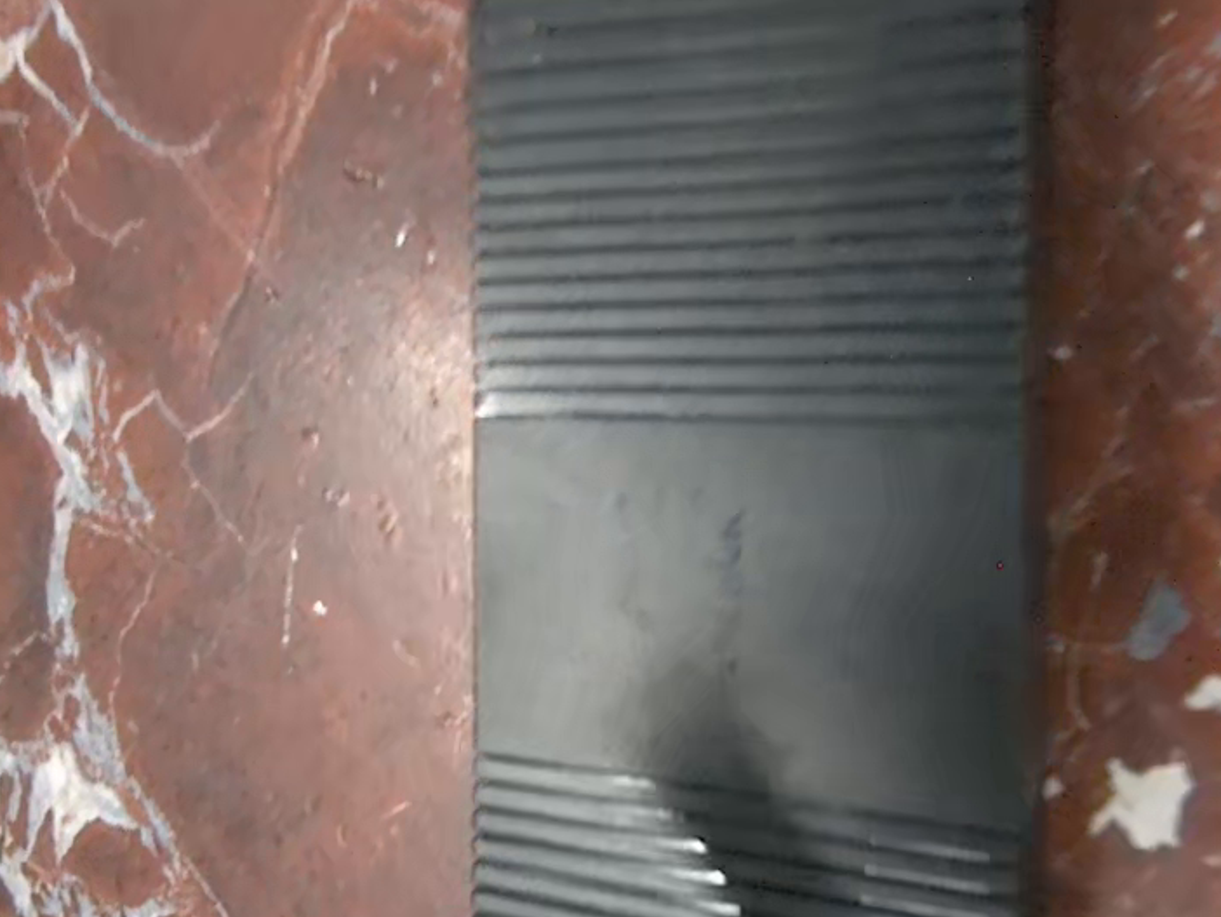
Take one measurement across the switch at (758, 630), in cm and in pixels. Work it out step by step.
Actual span ≈ 6.5 cm
Opposite edges: (475, 630), (1034, 630)
Span in the image = 1034 - 475 = 559 px
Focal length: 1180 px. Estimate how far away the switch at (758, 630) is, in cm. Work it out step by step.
Depth = focal length * actual span / span in the image = 1180 * 6.5 / 559 = 13.7 cm
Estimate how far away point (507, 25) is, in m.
0.139
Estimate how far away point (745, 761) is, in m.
0.130
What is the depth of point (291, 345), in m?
0.186
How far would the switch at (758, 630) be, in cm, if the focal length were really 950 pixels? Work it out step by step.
Depth = focal length * actual span / span in the image = 950 * 6.5 / 559 = 11.0 cm
